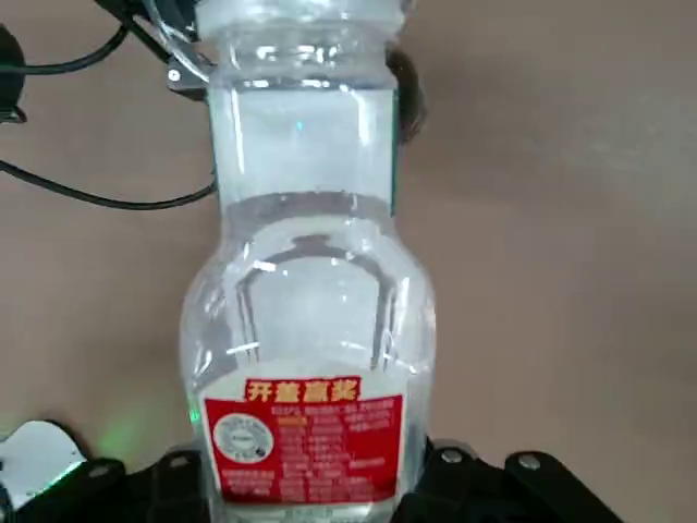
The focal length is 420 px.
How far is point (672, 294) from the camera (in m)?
0.48
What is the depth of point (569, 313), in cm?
50.8
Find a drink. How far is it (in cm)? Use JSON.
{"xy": [310, 326], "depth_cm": 10.7}
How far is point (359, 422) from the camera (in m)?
0.11
